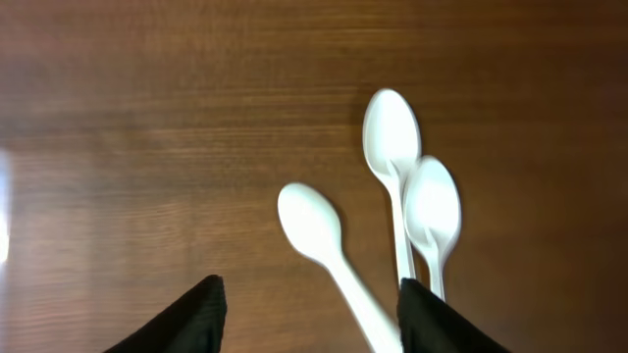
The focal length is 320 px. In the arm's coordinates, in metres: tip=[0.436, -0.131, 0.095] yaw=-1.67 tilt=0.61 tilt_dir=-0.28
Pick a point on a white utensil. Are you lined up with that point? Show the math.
White utensil: pixel (308, 217)
Where the gripper would land if it went straight down: (290, 259)
Error right in the picture ≈ 0.010 m
Error up in the picture ≈ 0.026 m
Picture right, in the arm's axes = (cos(yaw), sin(yaw)) = (cos(-1.67), sin(-1.67)) = (-0.099, -0.995)
Picture up, in the arm's axes = (-sin(yaw), cos(yaw)) = (0.995, -0.099)
Move = error right · picture right + error up · picture up = 0.010 · (-0.099, -0.995) + 0.026 · (0.995, -0.099) = (0.025, -0.013) m
New position = tip + move = (0.436, -0.131) + (0.025, -0.013) = (0.461, -0.144) m
Distance to move = √(0.025² + (-0.013)²) = 0.028 m
Lined up (within 0.02 m)? 0.028 ≥ 0.02, so no
